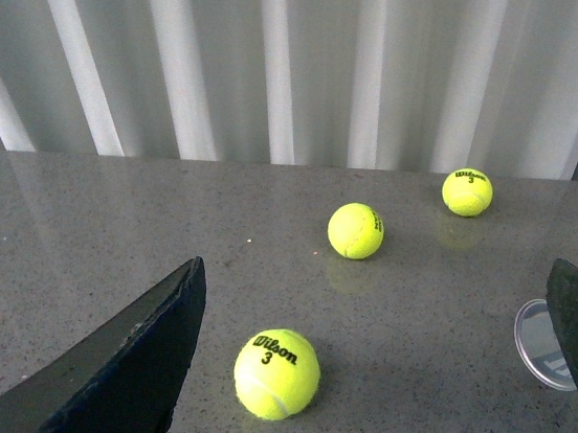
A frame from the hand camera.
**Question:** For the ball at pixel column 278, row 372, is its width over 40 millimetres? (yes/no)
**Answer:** yes

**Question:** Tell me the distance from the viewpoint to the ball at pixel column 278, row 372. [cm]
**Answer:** 30.8 centimetres

